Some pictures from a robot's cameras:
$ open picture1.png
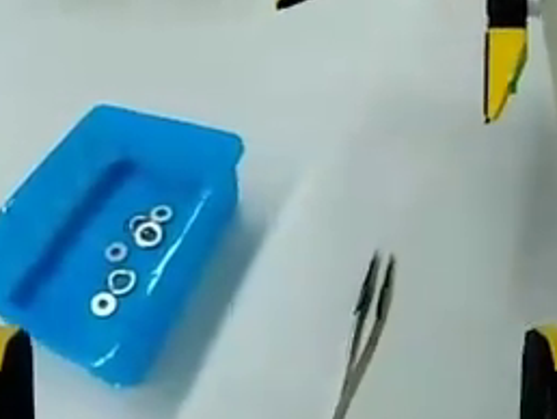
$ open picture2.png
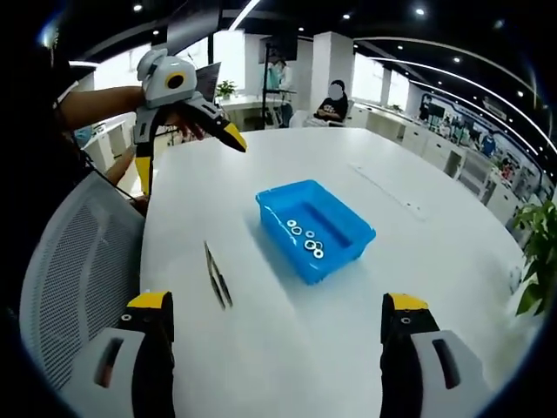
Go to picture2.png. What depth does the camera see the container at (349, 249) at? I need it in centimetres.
22.0 centimeters.

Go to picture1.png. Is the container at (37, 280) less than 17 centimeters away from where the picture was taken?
No.

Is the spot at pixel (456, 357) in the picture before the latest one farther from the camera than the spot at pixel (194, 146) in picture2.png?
No.

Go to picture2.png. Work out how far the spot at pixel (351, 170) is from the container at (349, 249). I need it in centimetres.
36.8 centimeters.

